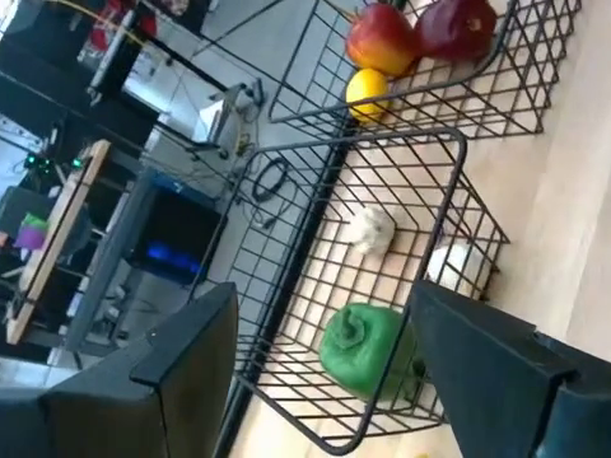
Toward the whitish bulb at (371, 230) in the image: is the lemon moved up or down? Answer: down
Is the whitish bulb thinner than 2 cm across? Yes or no? Answer: no
